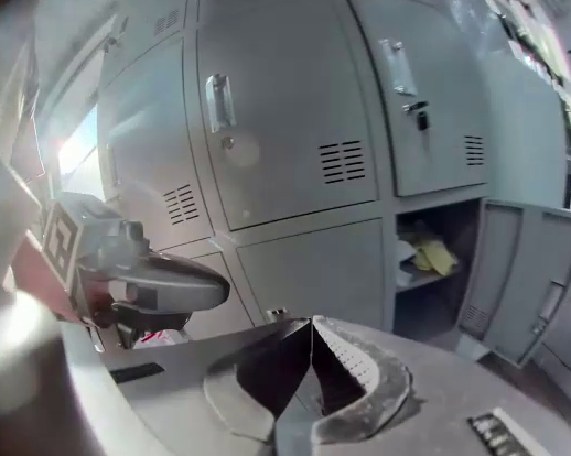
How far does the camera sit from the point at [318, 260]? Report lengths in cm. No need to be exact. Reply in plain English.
The z-distance from the camera to the point at [318, 260] is 30cm.
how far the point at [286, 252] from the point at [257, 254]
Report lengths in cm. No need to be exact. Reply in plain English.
The direct distance between the point at [286, 252] and the point at [257, 254] works out to 5cm.
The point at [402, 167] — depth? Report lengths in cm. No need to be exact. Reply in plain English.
The point at [402, 167] has a depth from the camera of 22cm.
